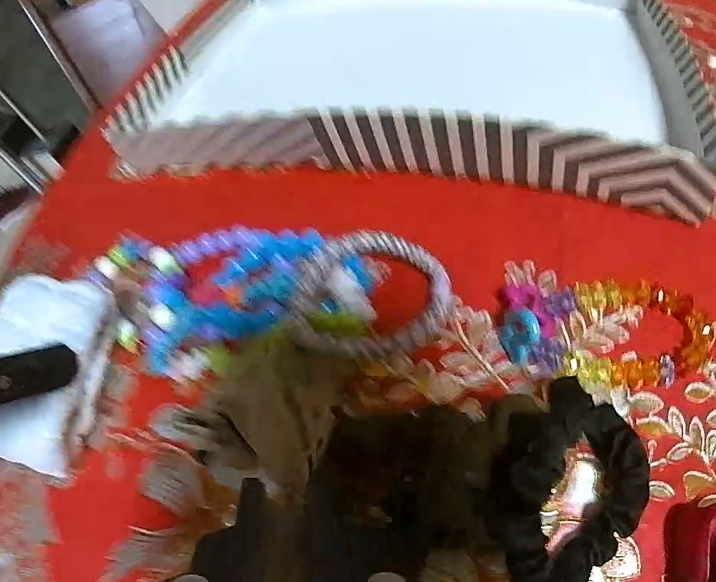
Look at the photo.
Tell me the distance from the viewpoint to point (573, 209). Answer in a sentence.
Point (573, 209) appears at a camera distance of 18.8 centimetres.
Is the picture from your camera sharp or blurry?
Somewhat blurry.
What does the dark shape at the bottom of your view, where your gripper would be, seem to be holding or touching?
Unclear; it's too dark and blurry to tell.
What distance is the spot at (280, 411) from the camera at? Answer in a sentence.
In this image, the depth of the spot at (280, 411) is roughly 13.7 centimetres.
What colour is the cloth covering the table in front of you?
The tablecloth is red with a pale, gold-edged leaf pattern.
